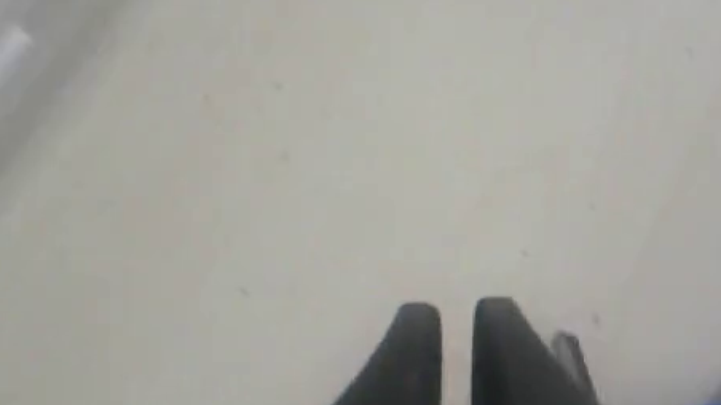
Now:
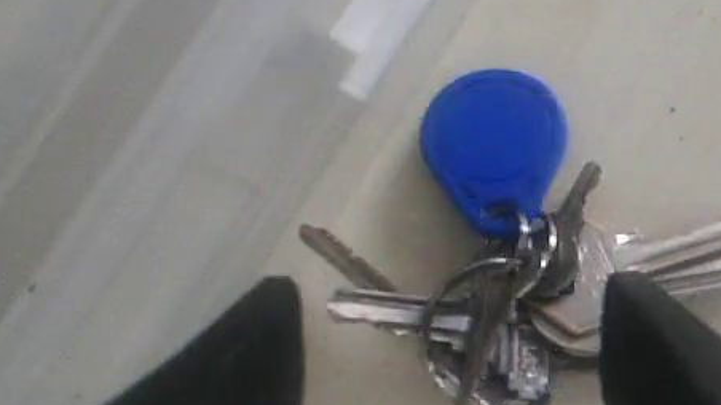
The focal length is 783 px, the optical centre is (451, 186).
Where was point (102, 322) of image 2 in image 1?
out of view
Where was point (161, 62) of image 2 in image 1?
out of view
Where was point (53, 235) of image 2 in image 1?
out of view
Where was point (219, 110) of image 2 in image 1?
out of view
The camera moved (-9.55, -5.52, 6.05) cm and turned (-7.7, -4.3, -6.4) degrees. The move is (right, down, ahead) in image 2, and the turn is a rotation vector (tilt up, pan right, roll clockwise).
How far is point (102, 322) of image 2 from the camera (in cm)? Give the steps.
In image 1: out of view, so can't triangulate
Estimated depth ≈ 17.9 cm
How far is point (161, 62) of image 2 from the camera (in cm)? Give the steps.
In image 1: out of view, so can't triangulate
Estimated depth ≈ 18.9 cm
